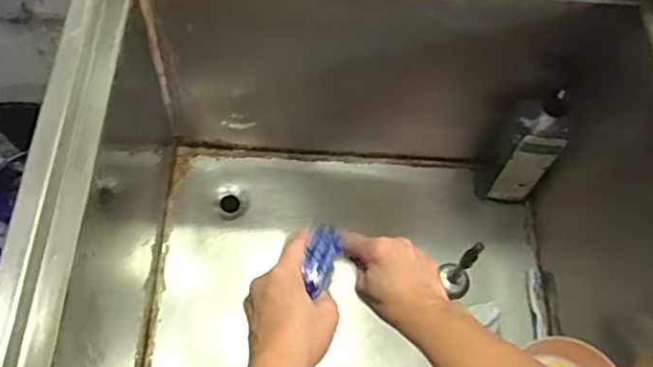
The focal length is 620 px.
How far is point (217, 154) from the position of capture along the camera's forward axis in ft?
3.574

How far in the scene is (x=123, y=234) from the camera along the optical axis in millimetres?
999

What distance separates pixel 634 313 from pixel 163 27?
0.833 metres

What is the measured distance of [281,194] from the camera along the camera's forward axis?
3.544 ft

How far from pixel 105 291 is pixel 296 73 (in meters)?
0.498

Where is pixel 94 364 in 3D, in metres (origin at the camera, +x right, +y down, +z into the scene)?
(-0.242, 0.189, 0.627)

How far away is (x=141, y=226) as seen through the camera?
39.73 inches

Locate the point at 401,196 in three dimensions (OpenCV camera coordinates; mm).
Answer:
(133, 26, 1113)

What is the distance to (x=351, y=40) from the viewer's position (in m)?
1.073

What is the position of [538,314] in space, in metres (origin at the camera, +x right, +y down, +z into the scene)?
(0.339, 0.212, 0.999)

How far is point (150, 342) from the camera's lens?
35.72 inches

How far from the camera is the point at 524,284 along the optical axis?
1.029 m

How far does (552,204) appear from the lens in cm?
103.9

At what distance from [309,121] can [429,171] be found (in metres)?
0.236

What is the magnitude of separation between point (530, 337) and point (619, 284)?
0.168 metres

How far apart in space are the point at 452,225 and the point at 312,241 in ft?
2.081

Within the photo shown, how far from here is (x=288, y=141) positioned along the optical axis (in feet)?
3.820

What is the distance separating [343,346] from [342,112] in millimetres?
429
